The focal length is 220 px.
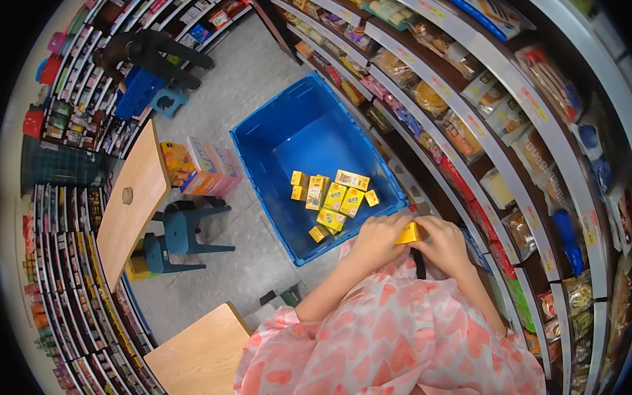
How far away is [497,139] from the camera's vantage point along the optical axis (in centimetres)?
35.2

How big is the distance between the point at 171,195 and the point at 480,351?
275.9 cm

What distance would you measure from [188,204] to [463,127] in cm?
204.8

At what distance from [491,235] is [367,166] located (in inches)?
23.62

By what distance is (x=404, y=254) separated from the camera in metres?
0.477

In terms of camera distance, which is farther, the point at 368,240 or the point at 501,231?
the point at 501,231

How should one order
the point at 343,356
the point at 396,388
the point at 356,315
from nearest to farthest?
1. the point at 396,388
2. the point at 343,356
3. the point at 356,315

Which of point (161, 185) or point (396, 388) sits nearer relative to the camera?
point (396, 388)

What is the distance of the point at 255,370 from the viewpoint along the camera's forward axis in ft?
0.616

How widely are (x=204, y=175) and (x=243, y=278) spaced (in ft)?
3.026

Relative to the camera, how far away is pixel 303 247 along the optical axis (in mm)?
805

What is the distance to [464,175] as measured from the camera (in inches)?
23.24

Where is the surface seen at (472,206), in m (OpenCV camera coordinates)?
(0.640, 0.028, 0.739)

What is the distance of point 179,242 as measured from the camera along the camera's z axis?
134.0 centimetres

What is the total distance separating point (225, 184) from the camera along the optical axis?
168.5 cm

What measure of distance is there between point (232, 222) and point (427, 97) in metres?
1.662

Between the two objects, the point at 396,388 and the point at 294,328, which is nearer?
the point at 396,388

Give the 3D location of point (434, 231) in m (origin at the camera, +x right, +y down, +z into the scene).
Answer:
(0.205, 0.058, 0.340)

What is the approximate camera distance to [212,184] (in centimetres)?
155.8

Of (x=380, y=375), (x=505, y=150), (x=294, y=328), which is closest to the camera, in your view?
(x=380, y=375)

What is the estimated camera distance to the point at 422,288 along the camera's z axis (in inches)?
10.48

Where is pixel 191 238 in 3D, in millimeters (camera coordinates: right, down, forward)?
(-871, 272, 1336)

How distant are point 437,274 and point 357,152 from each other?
0.593 m
